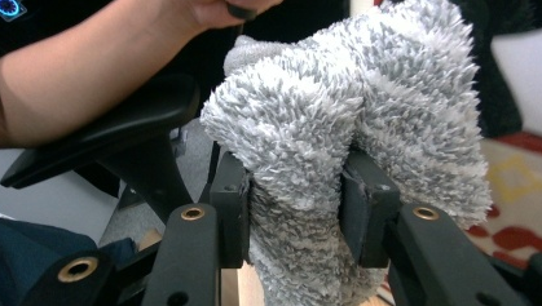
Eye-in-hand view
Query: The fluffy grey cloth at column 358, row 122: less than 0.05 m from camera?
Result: No
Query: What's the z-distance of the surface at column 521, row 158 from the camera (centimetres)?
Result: 9.7
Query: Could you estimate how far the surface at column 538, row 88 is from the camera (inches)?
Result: 3.4
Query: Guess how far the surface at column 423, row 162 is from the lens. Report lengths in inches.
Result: 3.5
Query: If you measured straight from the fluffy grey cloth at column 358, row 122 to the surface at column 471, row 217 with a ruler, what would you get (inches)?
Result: 1.9
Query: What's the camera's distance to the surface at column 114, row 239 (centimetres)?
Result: 126.8
